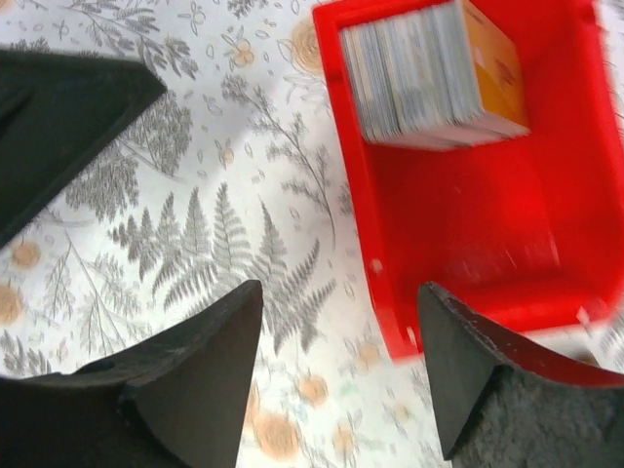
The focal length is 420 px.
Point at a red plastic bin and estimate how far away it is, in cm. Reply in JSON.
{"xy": [505, 219], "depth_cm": 25.5}
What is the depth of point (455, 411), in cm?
10.0
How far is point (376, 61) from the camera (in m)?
0.190
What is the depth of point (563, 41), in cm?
18.9
